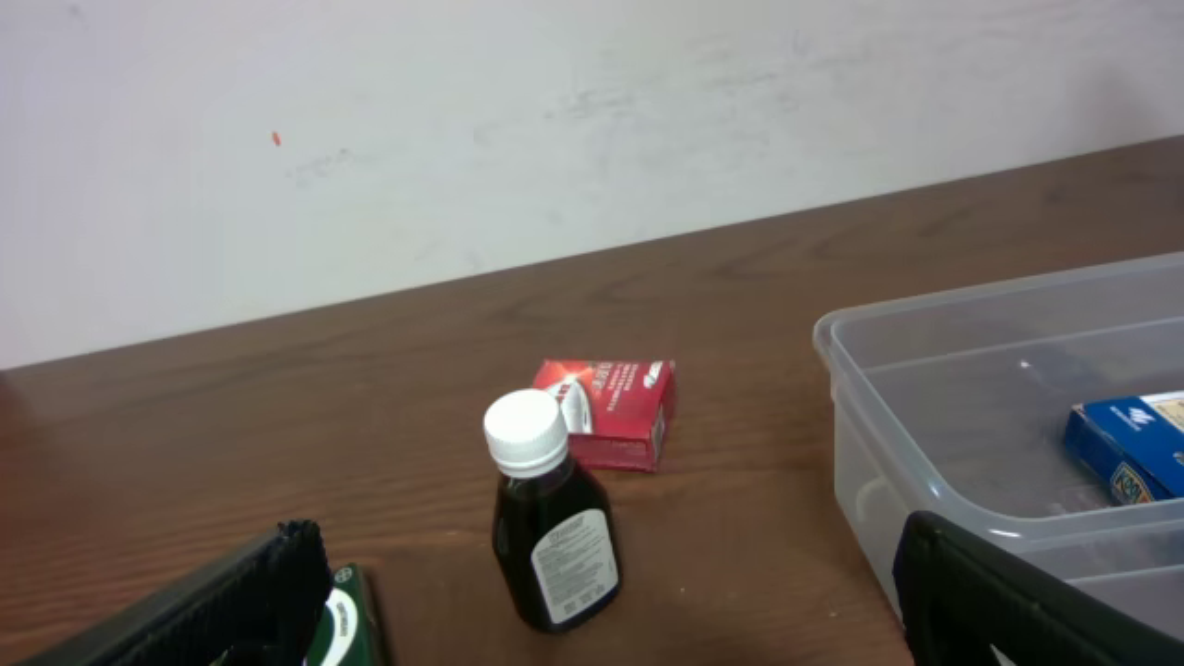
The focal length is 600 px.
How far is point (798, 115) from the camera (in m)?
0.566
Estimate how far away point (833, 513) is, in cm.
29.7
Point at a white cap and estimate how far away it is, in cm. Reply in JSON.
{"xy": [524, 419], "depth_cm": 22.1}
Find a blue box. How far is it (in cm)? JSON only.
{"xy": [1123, 433], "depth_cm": 26.6}
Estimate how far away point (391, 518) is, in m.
0.341
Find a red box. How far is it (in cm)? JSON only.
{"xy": [615, 394], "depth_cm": 35.0}
